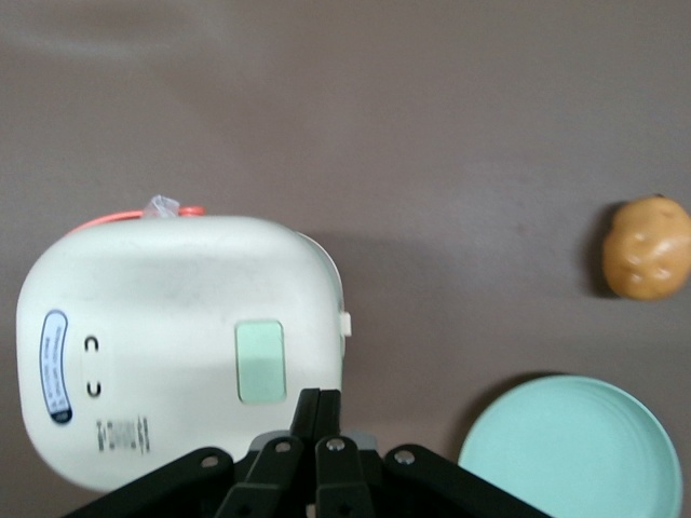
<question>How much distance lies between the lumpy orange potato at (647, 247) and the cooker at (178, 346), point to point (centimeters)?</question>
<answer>They're about 36.0 cm apart.</answer>
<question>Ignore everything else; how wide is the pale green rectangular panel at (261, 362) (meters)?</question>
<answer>Best guess: 0.026 m.</answer>
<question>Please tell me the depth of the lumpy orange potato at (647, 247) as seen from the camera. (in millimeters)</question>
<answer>Close to 339 mm.</answer>
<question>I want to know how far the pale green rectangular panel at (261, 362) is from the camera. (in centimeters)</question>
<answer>The pale green rectangular panel at (261, 362) sits about 22.2 cm away.</answer>
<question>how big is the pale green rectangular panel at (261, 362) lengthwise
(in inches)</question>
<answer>Probably 1.7 in.</answer>
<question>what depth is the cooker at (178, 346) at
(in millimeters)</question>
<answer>Roughly 221 mm from the viewpoint.</answer>
